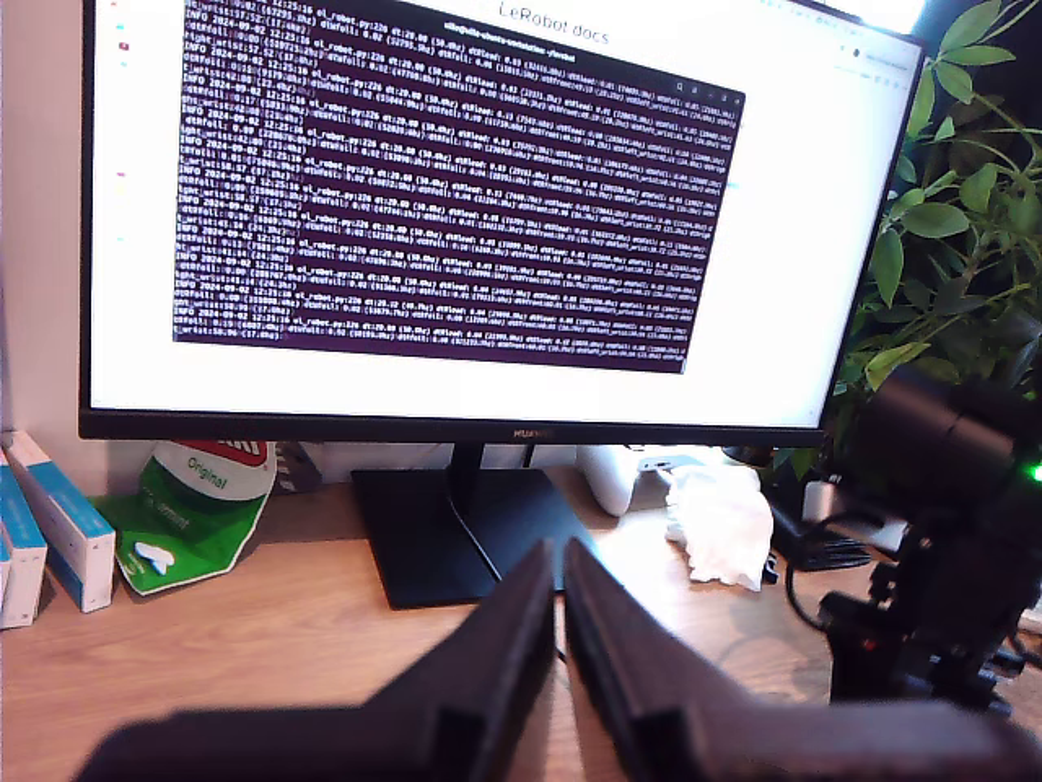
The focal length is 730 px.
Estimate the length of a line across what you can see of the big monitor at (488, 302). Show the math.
True size ≈ 54.7 cm
Edges: (83, 302), (852, 302)
Size in pixels = 852 − 83 = 769 px
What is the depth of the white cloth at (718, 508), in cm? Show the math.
True size ≈ 10.2 cm
Edges: (717, 464), (721, 580)
Size in pixels = √((721 − 717)² + (580 − 464)²) = 116 px
Distance = focal length × true size / size in pixels = 730 × 10.2 / 116 = 64.2 cm
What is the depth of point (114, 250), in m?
0.405
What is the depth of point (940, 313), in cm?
67.8
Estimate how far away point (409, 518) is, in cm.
60.2
